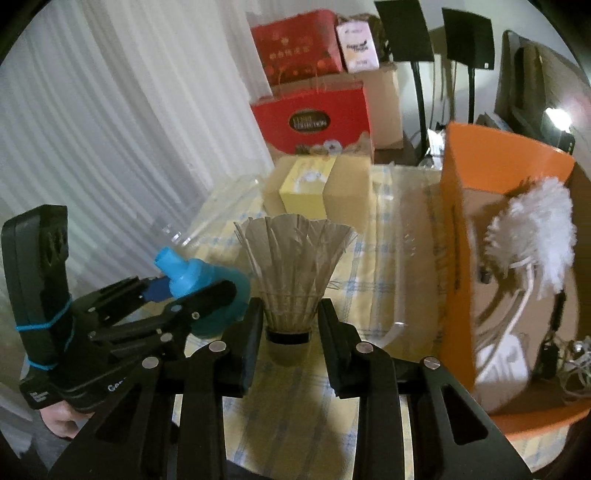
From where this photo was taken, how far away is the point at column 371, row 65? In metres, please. 0.464 meters
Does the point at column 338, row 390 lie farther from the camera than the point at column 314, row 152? no
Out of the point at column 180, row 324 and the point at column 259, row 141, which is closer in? the point at column 180, row 324
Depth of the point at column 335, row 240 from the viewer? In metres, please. 0.120 meters
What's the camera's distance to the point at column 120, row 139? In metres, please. 0.304 meters
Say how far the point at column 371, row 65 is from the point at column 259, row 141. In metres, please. 0.397 meters
